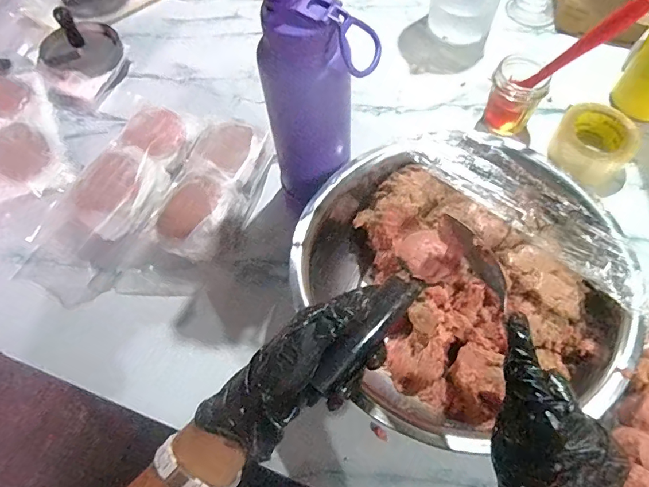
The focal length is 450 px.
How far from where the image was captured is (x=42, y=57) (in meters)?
0.713

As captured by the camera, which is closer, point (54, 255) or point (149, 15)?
point (54, 255)

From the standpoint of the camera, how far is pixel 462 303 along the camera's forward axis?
18.30 inches

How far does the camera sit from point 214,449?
1.052ft

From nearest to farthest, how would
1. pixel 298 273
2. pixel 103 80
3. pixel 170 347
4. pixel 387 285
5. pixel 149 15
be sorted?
1. pixel 387 285
2. pixel 298 273
3. pixel 170 347
4. pixel 103 80
5. pixel 149 15

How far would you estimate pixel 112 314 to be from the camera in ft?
1.820

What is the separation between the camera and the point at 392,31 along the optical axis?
2.554 ft

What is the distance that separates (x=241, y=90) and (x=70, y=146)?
25.9cm

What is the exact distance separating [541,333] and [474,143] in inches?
9.07

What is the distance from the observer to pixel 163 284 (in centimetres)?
56.0

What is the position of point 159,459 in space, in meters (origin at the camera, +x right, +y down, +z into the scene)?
(-0.111, 0.146, 0.312)

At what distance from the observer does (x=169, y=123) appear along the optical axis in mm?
631

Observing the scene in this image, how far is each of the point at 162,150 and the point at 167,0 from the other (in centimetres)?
39.8

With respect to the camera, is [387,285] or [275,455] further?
[275,455]

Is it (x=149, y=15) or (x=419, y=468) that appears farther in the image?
(x=149, y=15)

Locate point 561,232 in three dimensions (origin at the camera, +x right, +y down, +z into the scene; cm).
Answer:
(25.3, -1.1, 45.9)

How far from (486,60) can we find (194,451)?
2.369ft

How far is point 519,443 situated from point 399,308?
0.120 m

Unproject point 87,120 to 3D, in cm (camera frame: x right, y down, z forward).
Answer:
(-35.4, -18.4, 70.4)

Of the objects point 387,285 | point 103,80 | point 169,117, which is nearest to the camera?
point 387,285

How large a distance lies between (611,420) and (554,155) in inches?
14.11

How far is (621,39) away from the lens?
30.31 inches

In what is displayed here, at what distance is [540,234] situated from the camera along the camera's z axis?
1.493 ft
